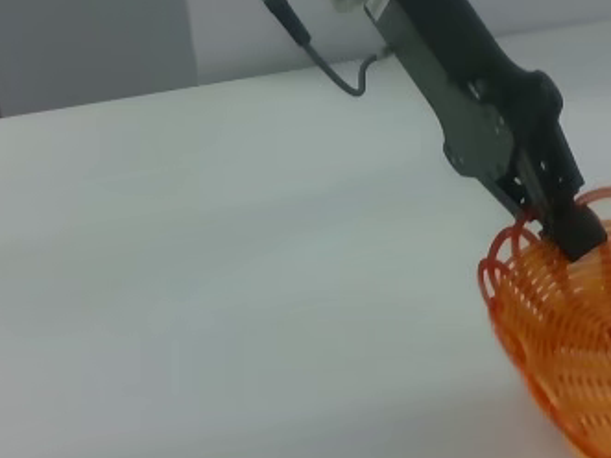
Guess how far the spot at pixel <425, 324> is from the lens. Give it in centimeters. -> roughly 54.5 cm
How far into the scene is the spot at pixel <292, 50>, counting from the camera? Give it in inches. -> roughly 35.9 in
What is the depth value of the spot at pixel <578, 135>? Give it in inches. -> roughly 28.7 in
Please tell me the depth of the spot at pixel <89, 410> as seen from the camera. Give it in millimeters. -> roughly 511 mm
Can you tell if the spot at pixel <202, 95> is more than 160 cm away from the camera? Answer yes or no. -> no
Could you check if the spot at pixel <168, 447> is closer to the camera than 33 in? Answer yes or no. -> yes
